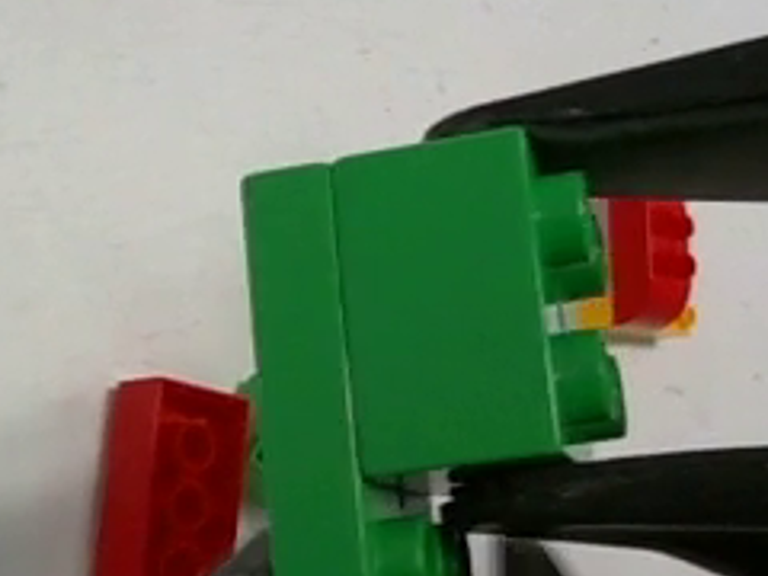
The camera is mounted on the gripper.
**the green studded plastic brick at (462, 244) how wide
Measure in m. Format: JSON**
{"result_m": 0.027}

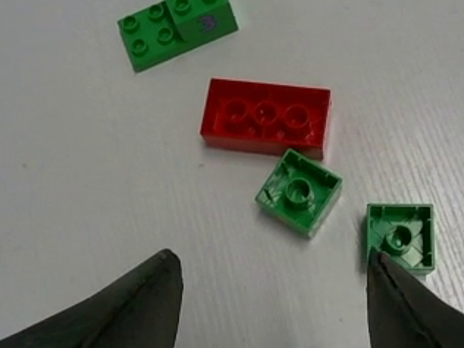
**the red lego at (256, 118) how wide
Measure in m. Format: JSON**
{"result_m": 0.035}

